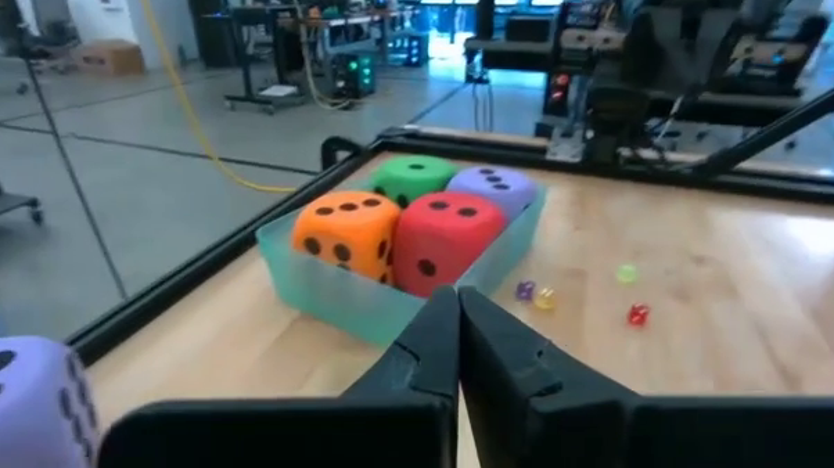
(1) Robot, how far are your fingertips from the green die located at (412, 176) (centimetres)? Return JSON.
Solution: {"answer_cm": 35.8}
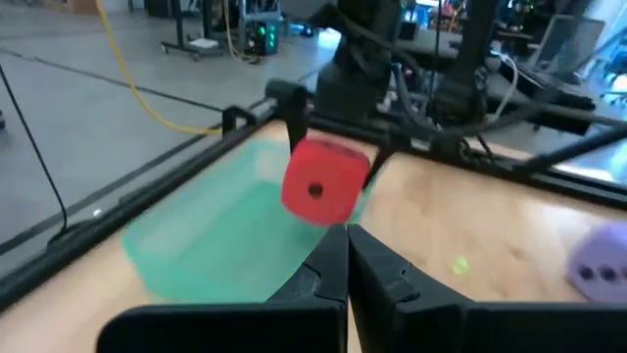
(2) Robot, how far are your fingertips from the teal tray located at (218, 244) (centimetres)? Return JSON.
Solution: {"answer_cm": 29.2}
